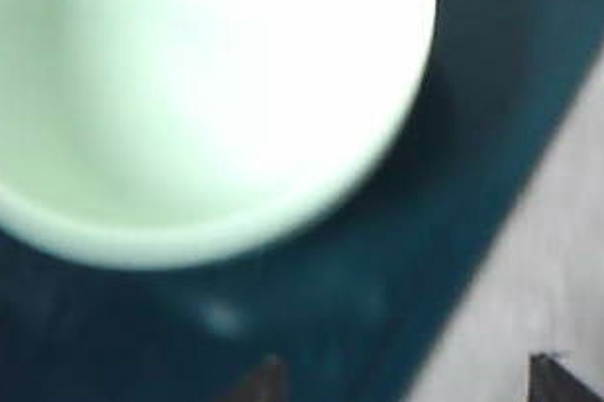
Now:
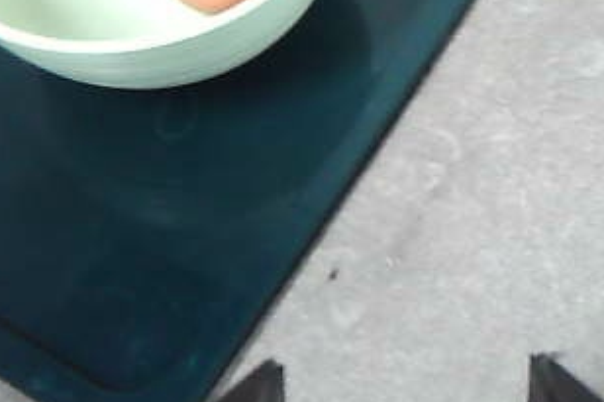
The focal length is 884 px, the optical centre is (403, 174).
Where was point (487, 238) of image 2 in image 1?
out of view
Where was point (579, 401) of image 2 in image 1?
on the gripper
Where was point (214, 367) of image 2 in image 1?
out of view
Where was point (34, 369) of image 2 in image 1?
out of view
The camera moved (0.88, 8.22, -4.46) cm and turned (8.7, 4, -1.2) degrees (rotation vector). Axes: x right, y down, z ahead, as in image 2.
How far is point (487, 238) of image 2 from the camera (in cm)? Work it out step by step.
Same point in image 1: out of view, so can't triangulate
Depth by eye ≈ 27.8 cm
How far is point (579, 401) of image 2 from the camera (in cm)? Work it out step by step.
Same point in image 1: it moves with the camera, so can't triangulate
Depth by eye ≈ 10.9 cm
